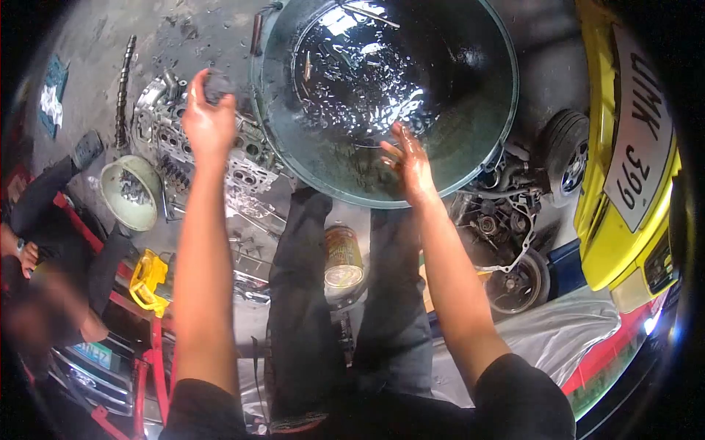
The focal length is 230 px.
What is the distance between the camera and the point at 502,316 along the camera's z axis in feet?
3.372

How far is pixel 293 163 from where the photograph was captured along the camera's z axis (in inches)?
17.19

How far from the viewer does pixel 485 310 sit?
26.8 cm

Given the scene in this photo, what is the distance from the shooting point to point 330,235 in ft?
3.049

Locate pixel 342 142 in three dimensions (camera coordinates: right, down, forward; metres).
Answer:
(0.001, -0.250, 0.631)

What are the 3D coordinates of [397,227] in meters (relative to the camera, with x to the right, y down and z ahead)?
(0.153, 0.001, 0.617)

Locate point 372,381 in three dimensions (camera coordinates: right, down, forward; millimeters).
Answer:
(63, 320, 388)

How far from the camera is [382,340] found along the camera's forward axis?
0.425m

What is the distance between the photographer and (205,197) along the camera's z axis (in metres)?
0.236

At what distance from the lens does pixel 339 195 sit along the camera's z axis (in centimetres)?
49.2

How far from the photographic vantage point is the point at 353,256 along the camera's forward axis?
2.742 ft

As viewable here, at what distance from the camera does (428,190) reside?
0.338 m
